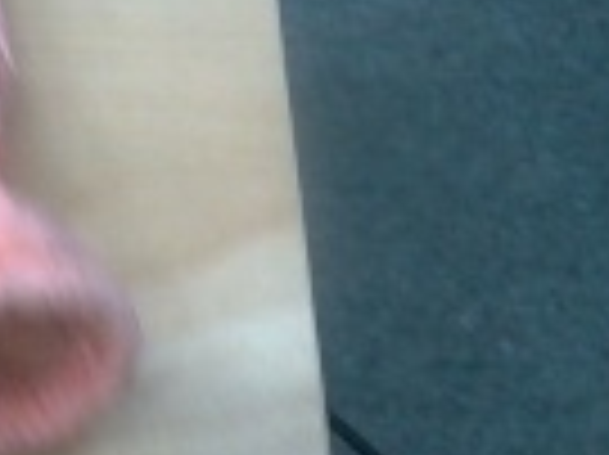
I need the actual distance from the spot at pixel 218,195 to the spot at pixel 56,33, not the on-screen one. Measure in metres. Roughly 0.058 m in a straight line.
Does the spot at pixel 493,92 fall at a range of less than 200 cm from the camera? yes
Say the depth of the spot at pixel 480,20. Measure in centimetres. The depth is 121.1 cm.
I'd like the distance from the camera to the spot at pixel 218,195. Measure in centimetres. Maybe 19.3 cm.
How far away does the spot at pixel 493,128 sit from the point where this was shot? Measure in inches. Close to 43.2 in.
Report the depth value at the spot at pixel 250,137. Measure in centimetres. Roughly 20.4 cm from the viewpoint.
